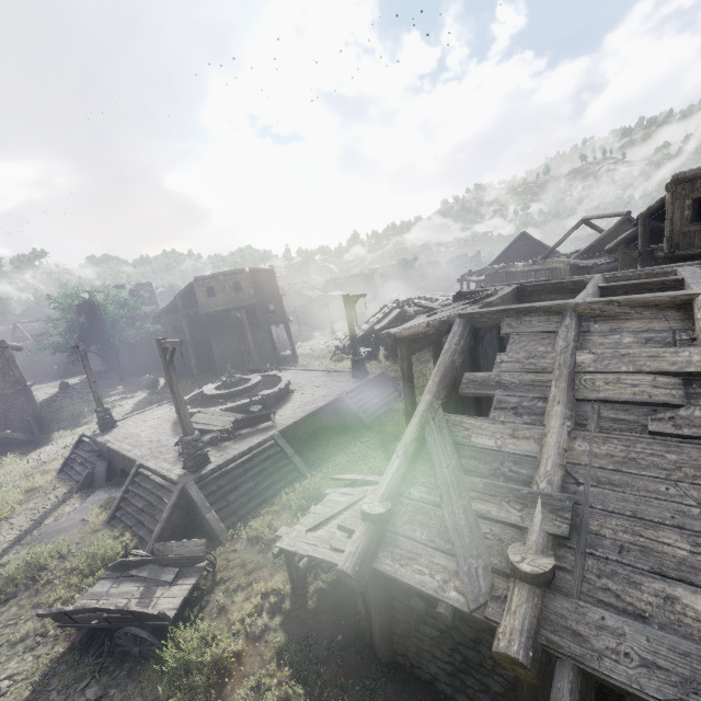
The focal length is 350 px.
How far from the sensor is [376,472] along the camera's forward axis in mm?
12711

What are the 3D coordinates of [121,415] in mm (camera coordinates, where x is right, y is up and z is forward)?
(-17738, -5038, 27094)

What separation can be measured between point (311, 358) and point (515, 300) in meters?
24.5

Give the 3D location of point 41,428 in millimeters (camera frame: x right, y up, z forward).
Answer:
(-23063, -5837, 26125)

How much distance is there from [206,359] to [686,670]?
4277cm

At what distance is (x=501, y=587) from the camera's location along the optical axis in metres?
4.64

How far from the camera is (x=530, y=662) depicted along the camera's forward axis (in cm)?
394

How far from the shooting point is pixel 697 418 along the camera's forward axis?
16.4 feet

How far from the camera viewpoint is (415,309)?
30.1 m

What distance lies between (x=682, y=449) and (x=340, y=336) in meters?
45.0

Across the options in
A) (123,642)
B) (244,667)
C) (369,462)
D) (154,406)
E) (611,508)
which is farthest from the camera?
(154,406)

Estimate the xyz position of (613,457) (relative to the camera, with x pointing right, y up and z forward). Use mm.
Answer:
(3881, -1573, 5164)

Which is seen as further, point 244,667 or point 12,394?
point 12,394

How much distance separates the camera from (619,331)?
6707 mm

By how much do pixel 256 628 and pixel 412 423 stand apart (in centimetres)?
581

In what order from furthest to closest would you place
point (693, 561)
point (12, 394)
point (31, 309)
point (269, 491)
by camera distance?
point (31, 309) > point (12, 394) > point (269, 491) > point (693, 561)

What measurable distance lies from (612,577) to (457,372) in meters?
4.66

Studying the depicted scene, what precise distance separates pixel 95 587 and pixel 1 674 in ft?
6.75

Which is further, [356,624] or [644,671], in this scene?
[356,624]

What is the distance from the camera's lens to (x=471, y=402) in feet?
30.2

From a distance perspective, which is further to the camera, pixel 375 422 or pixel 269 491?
pixel 375 422

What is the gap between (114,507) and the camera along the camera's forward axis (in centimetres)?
1317

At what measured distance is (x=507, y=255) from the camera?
40906 millimetres
